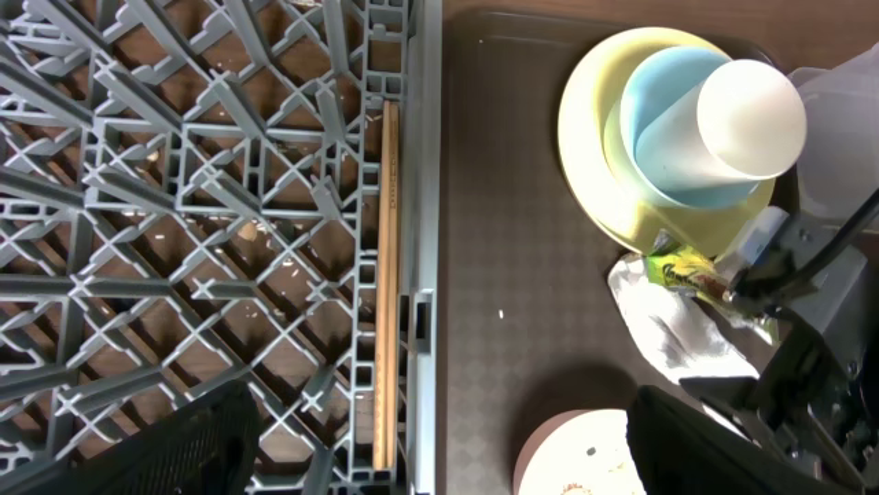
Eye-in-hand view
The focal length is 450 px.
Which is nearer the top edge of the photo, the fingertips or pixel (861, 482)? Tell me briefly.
The fingertips are closer to the top edge than pixel (861, 482).
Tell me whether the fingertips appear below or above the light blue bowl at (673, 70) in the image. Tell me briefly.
The fingertips appear below the light blue bowl at (673, 70) in the image.
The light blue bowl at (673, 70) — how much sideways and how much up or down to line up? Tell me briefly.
6.5 in to the right and 1.8 in up, roughly.
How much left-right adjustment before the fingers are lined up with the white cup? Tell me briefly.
Roughly 6.7 in to the right.
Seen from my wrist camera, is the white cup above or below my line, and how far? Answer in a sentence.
I'd say 0.5 in up.
